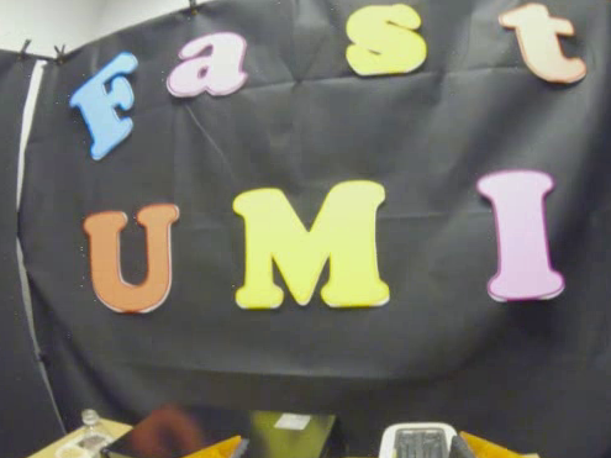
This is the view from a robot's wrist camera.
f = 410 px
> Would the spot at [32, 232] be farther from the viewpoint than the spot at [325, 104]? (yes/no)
yes
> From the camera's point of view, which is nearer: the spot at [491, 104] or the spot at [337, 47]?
the spot at [491, 104]
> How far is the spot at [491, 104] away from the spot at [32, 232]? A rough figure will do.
1442mm
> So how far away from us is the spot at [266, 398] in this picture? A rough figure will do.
874mm
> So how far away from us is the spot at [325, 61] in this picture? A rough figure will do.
936mm
